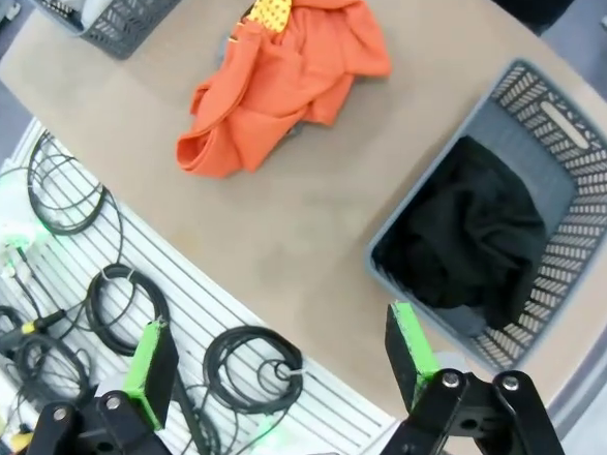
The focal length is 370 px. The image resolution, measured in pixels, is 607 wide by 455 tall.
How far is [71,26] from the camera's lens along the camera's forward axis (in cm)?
40.1

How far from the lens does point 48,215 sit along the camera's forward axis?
0.676 metres

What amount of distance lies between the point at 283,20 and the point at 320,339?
412mm

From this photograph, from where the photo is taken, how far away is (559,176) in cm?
44.8

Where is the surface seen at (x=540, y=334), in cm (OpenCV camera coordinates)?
(25.5, 11.4, 33.9)

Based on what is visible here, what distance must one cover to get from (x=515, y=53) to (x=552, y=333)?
1.375ft

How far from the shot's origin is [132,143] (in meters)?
0.513

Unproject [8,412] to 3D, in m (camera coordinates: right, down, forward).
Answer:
(-0.710, 0.441, 0.622)

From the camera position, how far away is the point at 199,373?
65.4 centimetres

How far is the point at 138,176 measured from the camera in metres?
0.513

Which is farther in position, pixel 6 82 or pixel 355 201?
pixel 6 82

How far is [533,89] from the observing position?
1.222 ft

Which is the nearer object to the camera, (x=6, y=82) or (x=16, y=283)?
(x=6, y=82)

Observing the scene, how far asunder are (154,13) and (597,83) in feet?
5.779

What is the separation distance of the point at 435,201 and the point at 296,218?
206mm

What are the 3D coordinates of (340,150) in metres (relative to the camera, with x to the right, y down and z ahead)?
(0.049, -0.101, 0.484)

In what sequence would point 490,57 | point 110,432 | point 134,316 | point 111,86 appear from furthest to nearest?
point 134,316
point 111,86
point 490,57
point 110,432

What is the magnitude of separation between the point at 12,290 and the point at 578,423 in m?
2.068

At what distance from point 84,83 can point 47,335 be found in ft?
1.658

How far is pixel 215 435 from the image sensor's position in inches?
25.37

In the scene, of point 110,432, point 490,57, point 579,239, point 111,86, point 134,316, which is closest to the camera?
point 110,432

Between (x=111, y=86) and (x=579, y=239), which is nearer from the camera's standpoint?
(x=579, y=239)

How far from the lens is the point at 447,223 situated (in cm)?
32.8
